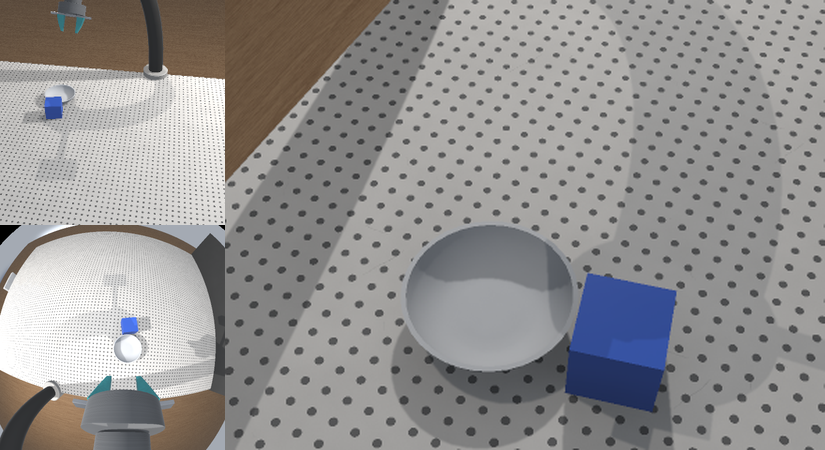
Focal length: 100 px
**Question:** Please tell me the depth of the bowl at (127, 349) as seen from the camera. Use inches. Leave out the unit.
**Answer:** 14.3

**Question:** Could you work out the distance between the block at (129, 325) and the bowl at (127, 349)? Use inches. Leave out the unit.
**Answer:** 3.5

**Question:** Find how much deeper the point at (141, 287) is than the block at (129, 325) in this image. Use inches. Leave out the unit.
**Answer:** 3.1

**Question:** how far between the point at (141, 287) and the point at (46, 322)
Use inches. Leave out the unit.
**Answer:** 18.1

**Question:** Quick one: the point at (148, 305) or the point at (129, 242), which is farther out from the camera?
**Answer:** point at (129, 242)

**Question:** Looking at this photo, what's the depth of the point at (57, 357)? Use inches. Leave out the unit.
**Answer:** 14.2

